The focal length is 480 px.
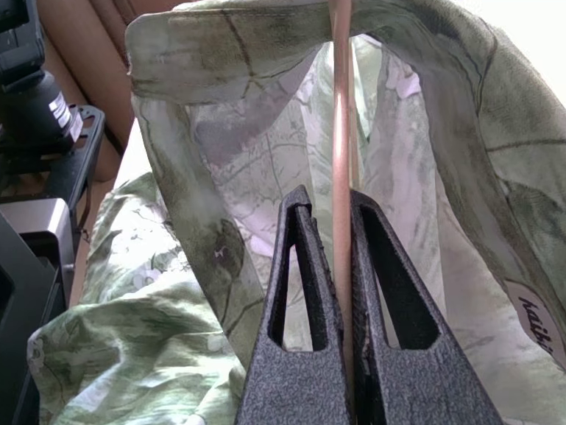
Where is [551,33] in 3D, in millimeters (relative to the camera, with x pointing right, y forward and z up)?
(332, 575, 221)

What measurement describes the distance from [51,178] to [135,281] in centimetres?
28.5

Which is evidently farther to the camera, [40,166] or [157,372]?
[40,166]

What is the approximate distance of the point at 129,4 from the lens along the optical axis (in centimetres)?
142.3

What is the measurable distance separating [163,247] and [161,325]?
8.7 cm

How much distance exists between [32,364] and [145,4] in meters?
1.291

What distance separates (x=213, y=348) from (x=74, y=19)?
1.273 m

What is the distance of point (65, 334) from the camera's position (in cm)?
39.2

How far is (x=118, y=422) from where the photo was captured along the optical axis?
0.341 m

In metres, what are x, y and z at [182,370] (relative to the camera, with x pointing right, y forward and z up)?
(-0.075, 0.355, -0.119)

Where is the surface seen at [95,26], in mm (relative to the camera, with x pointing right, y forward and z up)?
(-539, 1374, 532)

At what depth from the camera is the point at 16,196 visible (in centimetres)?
60.5

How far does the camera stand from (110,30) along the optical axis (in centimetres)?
141.7

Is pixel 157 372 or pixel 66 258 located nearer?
pixel 157 372

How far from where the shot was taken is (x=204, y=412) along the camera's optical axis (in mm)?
322

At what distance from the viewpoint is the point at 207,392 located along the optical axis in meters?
0.333

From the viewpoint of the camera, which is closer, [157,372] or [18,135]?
[157,372]

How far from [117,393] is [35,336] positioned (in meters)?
0.118

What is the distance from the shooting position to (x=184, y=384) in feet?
1.135

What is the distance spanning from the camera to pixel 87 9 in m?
1.348

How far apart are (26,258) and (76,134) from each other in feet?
0.904
